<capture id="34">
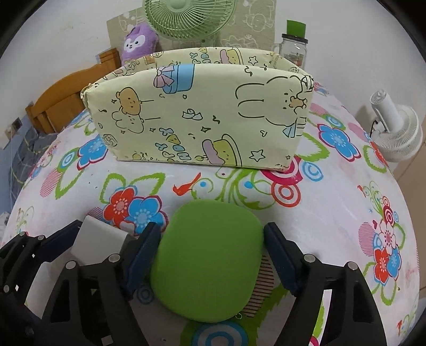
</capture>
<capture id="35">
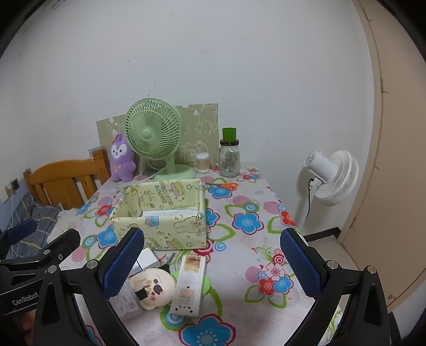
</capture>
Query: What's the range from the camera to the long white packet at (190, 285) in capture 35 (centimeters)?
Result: 23.0 centimeters.
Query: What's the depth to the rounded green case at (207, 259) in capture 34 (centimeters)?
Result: 9.9 centimeters.
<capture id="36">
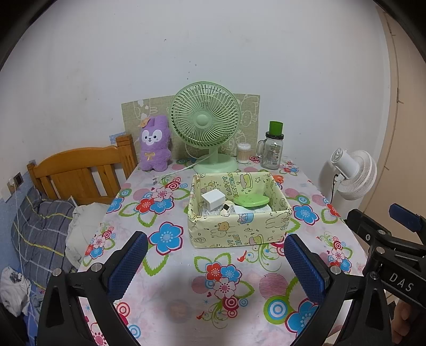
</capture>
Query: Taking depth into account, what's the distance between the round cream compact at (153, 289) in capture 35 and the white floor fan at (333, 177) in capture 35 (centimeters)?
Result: 78.5 centimeters.
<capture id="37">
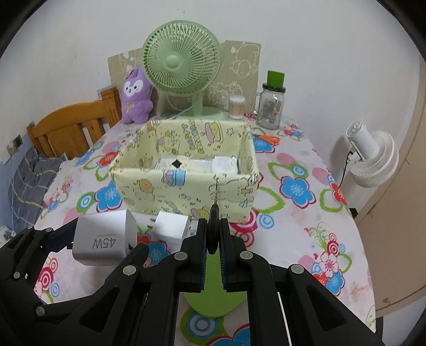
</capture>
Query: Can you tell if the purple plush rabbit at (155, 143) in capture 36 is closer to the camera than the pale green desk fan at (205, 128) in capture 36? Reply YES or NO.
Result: NO.
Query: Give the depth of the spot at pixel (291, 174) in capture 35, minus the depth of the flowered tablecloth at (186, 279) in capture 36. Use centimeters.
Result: 54.7 centimeters.
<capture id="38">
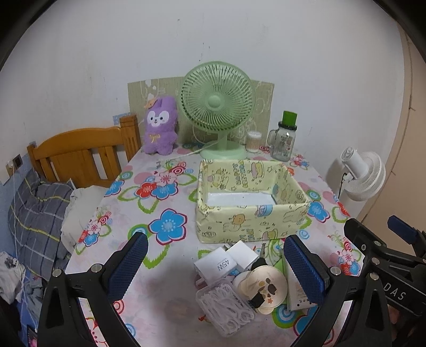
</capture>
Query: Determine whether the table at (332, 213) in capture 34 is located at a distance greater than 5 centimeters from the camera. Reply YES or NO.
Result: YES.
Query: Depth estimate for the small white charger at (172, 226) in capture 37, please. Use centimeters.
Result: 21.5 centimeters.
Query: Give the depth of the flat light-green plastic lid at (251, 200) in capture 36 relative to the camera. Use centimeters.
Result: 36.5 centimeters.
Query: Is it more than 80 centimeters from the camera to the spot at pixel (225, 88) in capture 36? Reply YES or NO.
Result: NO.
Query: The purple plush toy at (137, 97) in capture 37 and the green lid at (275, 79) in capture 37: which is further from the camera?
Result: The purple plush toy.
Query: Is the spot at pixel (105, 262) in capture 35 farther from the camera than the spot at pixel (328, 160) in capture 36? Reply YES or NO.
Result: NO.
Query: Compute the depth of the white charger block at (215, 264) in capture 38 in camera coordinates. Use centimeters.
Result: 23.9 centimeters.
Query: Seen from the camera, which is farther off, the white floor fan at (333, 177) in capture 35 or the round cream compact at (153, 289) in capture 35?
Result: The white floor fan.
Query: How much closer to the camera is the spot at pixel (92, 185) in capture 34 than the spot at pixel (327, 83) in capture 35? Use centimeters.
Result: 43.6 centimeters.
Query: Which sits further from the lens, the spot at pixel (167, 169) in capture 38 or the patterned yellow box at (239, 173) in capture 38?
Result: The spot at pixel (167, 169) in capture 38.
